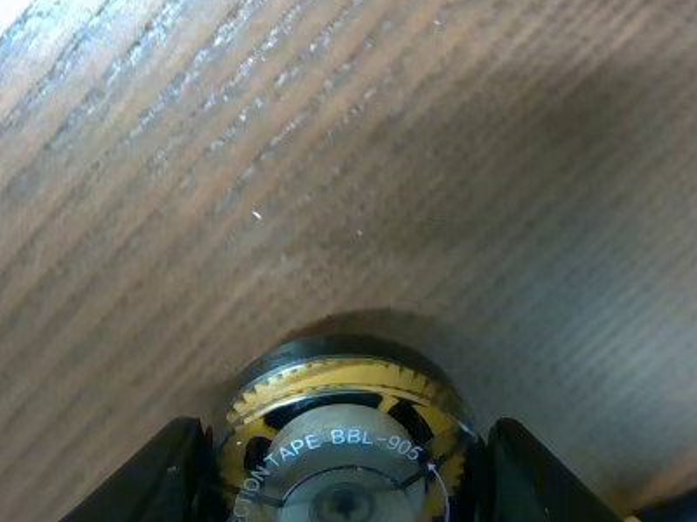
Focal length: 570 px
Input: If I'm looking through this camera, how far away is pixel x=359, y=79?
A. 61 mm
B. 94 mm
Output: B. 94 mm
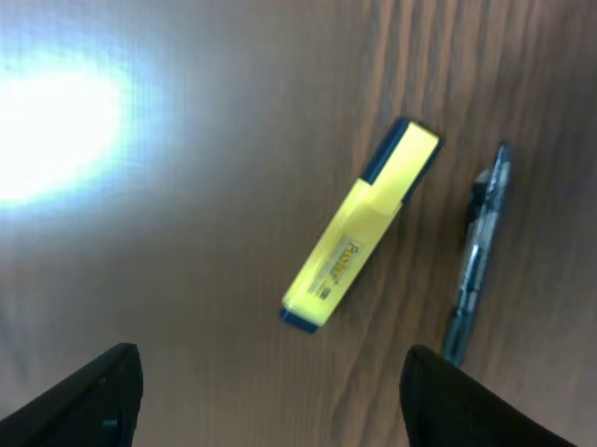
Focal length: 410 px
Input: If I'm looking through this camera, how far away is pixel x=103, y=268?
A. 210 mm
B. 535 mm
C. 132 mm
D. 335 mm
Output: A. 210 mm
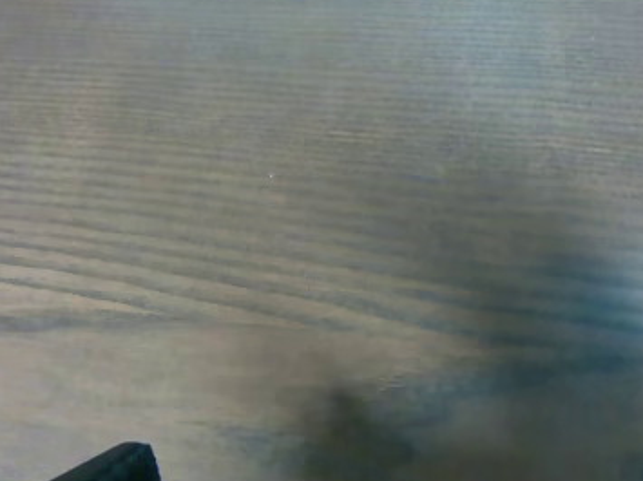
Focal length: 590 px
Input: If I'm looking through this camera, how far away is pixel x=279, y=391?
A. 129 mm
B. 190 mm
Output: B. 190 mm
